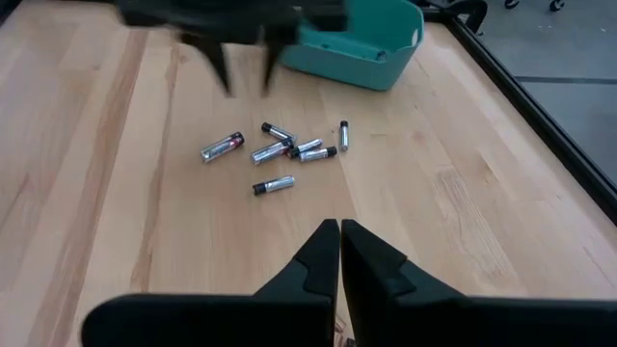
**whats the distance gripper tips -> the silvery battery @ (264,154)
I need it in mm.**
The gap is 236 millimetres.

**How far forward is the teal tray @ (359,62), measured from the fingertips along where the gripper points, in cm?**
Roughly 33.8 centimetres ahead of the tips.

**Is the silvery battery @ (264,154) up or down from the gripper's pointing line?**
Move down.

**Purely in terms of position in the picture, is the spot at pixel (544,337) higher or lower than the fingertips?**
In the picture, the spot at pixel (544,337) appears lower than the fingertips.

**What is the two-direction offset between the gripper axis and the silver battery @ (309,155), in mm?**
Move the gripper 12 millimetres to the left and 44 millimetres down.

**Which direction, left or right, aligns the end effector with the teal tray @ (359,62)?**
Should be right.

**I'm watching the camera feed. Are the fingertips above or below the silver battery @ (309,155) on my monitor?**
In the shot, the fingertips are below the silver battery @ (309,155).

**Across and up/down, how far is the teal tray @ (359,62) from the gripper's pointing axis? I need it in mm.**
The in-plane displacement from the gripper axis to the teal tray @ (359,62) amounts to 52 millimetres to the right and 52 millimetres up.

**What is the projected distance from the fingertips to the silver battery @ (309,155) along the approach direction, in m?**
0.234 metres ahead.

